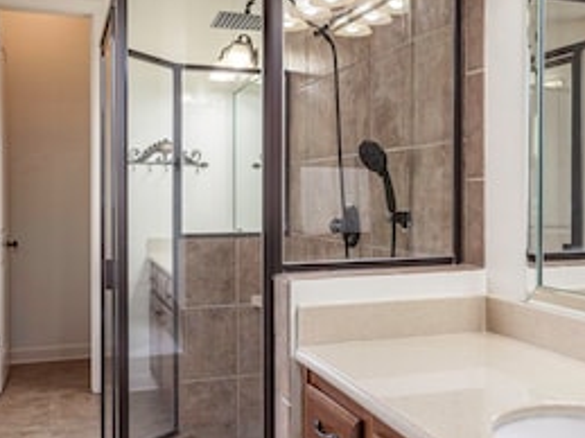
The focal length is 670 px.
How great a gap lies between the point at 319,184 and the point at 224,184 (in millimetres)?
495

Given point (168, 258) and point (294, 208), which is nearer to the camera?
point (294, 208)

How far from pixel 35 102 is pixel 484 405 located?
4.54 m

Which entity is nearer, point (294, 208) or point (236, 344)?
point (294, 208)

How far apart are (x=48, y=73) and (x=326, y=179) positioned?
3.49 meters

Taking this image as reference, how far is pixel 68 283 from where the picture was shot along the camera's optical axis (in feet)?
16.5

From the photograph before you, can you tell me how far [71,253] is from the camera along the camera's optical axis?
16.6 feet

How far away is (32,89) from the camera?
4945 mm

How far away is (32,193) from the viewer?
4.95 metres

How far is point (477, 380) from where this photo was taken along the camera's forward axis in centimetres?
131

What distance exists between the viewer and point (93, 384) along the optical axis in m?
4.22

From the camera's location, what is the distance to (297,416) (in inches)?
64.2

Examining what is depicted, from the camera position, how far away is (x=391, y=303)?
5.66ft

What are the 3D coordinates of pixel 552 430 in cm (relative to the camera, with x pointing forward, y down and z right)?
(116, 37, 46)

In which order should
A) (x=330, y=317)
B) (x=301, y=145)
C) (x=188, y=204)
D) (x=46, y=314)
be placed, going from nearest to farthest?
(x=330, y=317), (x=301, y=145), (x=188, y=204), (x=46, y=314)

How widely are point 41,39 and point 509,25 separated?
4.09 m

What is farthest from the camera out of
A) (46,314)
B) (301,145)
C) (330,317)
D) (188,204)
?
(46,314)

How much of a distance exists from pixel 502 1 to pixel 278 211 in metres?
0.81

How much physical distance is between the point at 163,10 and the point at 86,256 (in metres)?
3.21

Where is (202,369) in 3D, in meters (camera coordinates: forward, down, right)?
(2.64, 0.59, -0.35)

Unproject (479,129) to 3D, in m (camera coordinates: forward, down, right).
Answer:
(1.84, -0.25, 0.52)

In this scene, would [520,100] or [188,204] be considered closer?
[520,100]

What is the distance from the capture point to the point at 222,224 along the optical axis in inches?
99.5
